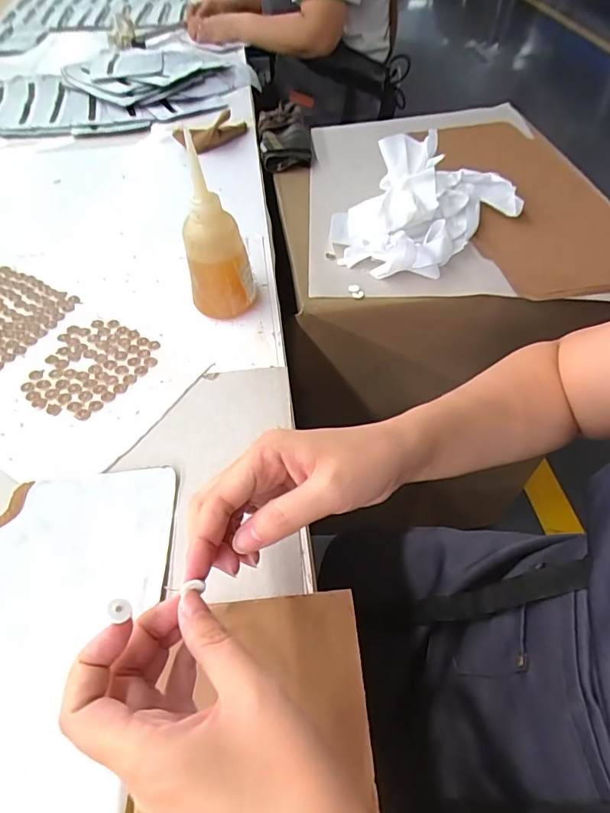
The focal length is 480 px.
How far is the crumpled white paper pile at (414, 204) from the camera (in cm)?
59.8
